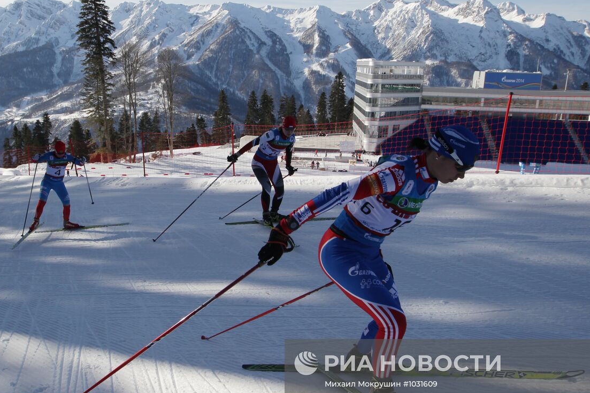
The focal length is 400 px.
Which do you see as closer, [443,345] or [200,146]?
[443,345]

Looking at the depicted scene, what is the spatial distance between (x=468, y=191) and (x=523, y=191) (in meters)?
1.07

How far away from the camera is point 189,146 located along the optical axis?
40180mm

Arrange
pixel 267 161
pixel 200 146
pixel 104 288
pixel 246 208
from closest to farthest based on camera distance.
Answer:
pixel 104 288 → pixel 267 161 → pixel 246 208 → pixel 200 146

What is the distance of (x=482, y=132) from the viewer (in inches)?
1507

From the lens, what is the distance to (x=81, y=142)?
50553mm

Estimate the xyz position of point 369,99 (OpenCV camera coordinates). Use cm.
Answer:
(1112, -1458, 6090)

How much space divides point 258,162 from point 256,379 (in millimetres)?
4663

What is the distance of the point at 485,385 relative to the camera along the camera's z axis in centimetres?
303

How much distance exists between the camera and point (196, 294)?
4.83 meters

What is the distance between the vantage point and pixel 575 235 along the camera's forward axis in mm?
6540

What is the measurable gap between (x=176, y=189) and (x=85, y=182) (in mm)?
3577

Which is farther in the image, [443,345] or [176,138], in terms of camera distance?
[176,138]

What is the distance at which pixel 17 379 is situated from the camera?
313 cm

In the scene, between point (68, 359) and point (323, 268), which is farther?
point (68, 359)

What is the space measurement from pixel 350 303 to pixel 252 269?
196 centimetres

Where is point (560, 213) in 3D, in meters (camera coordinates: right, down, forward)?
(4.90, 0.32, 7.52)

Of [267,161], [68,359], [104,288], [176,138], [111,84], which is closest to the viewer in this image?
[68,359]

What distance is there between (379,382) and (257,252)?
12.4ft

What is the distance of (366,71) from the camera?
208 feet

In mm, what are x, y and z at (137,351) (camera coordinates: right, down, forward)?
(-1434, 1404, 3562)

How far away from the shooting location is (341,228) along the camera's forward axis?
284 centimetres

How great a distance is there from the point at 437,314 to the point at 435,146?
2474 millimetres
